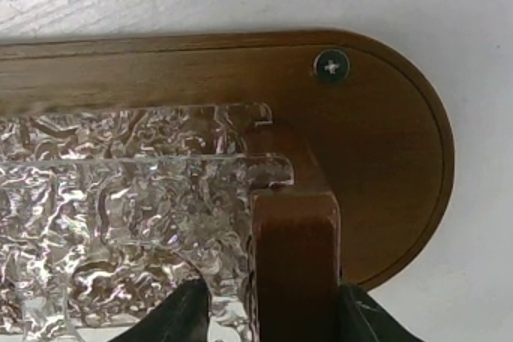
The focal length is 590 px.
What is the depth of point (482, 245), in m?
0.25
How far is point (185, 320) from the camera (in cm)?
11.5
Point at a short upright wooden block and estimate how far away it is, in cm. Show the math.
Location: (297, 300)
Endpoints: (253, 271), (340, 270)
Apparent size = sqrt((340 - 253)^2 + (271 - 270)^2) = 87 px
Real size: about 2.0 cm
Distance = focal length * real size / apparent size = 590 * 2.0 / 87 = 13.6 cm
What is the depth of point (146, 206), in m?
0.16
